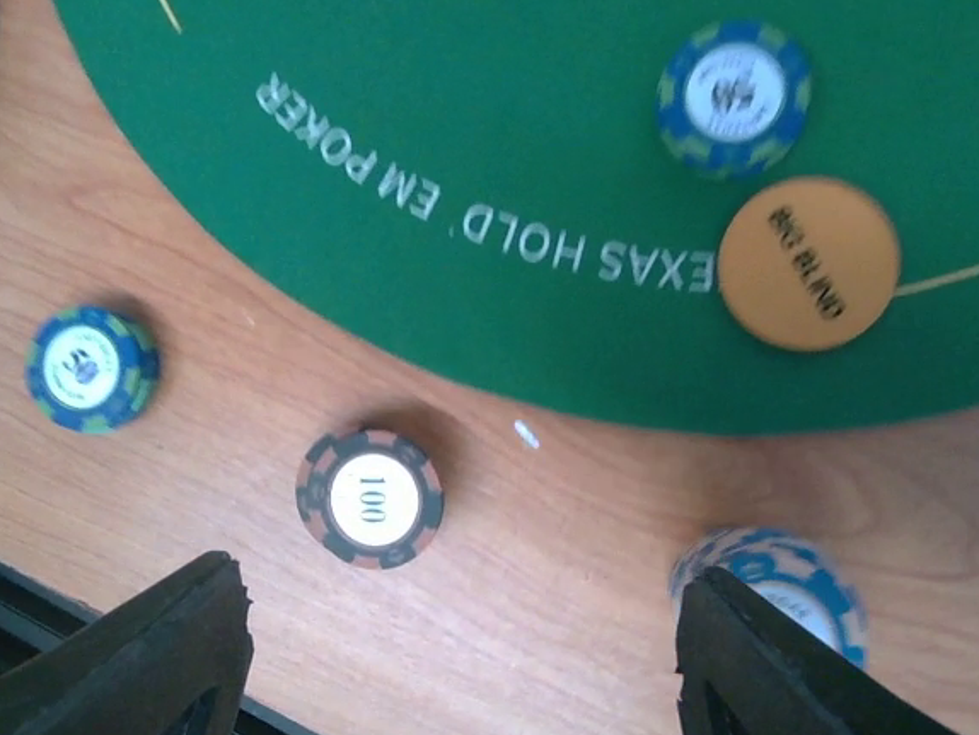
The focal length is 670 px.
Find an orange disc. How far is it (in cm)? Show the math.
Location: (811, 249)
Edges: (718, 264), (899, 264)
Apparent span = 899 - 718 = 181 px
Physical span ≈ 4.9 cm
Distance = focal length * physical span / apparent span = 670 * 4.9 / 181 = 18.1 cm
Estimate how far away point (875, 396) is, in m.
0.190
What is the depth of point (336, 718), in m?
0.212
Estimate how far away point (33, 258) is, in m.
0.231
